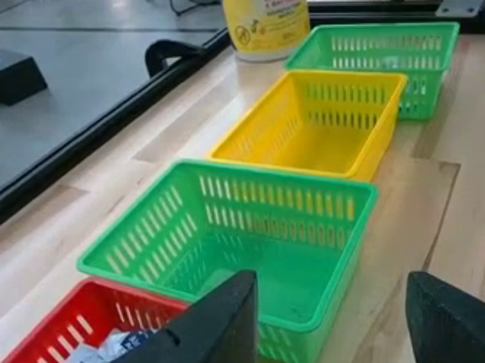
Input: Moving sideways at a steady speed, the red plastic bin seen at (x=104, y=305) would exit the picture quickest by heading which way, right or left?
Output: Left.
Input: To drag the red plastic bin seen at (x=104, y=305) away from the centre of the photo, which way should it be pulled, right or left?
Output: Left.
